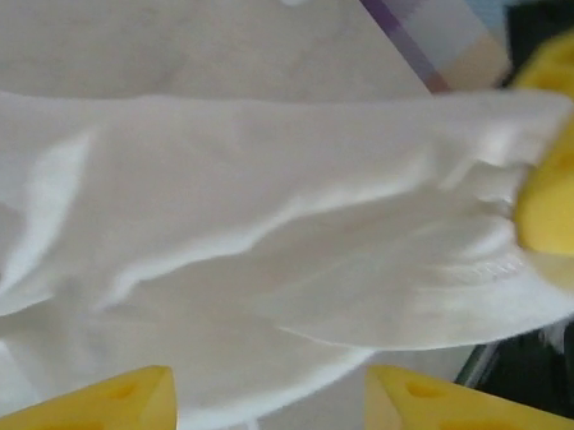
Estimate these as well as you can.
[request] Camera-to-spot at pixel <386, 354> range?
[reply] Approx. 44.0 centimeters.
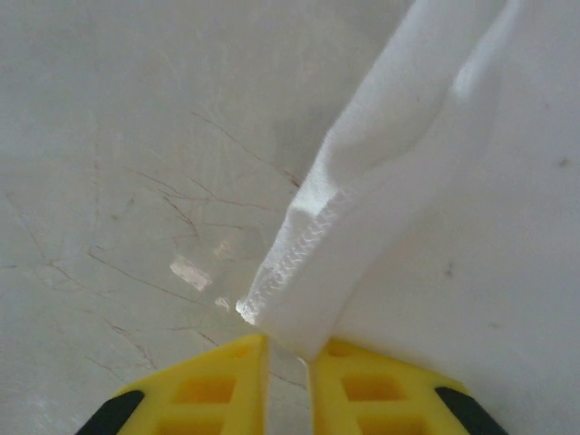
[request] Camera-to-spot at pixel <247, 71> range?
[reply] Approx. 8.9 centimeters.
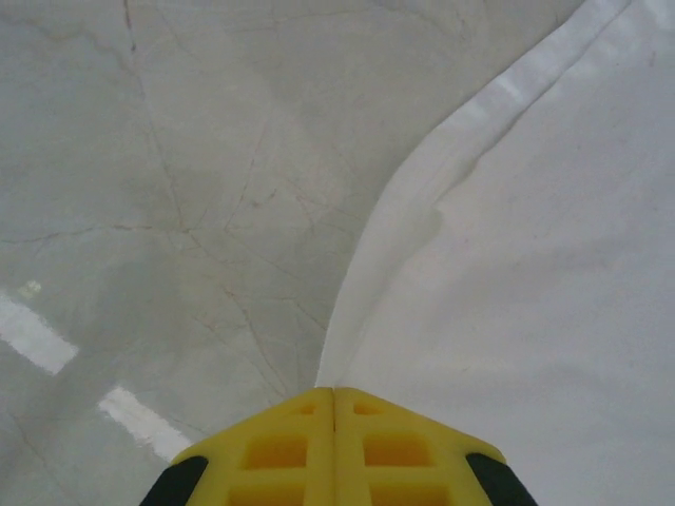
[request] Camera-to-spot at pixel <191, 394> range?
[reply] Approx. 15.4 centimeters.
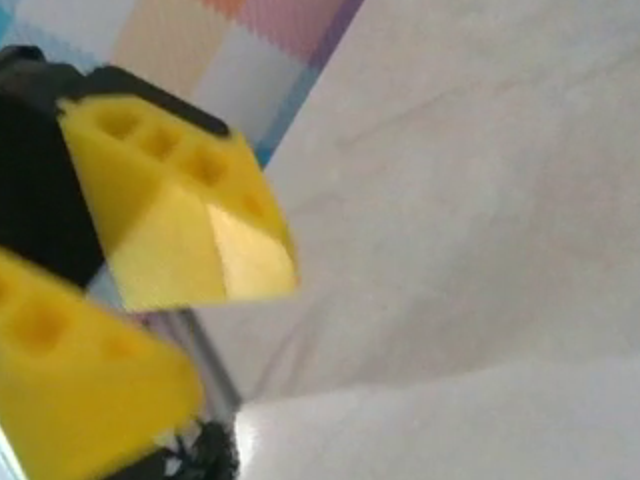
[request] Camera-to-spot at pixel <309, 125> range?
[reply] Approx. 68.9 centimeters.
